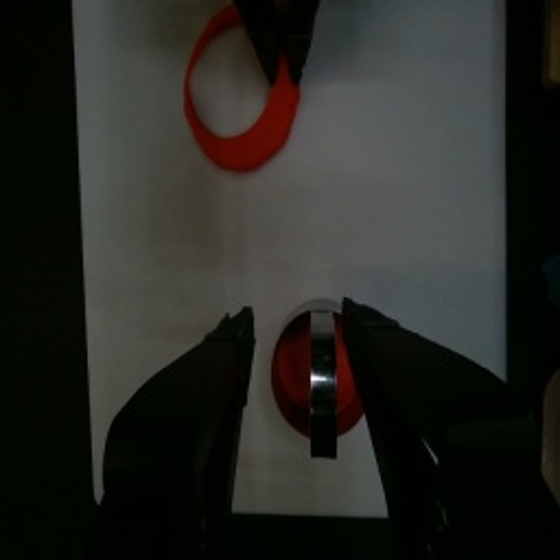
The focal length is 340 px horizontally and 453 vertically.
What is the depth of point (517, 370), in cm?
20.0
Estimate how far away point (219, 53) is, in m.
0.203
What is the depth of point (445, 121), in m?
0.196
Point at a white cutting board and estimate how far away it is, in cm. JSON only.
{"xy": [386, 191], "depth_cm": 19.9}
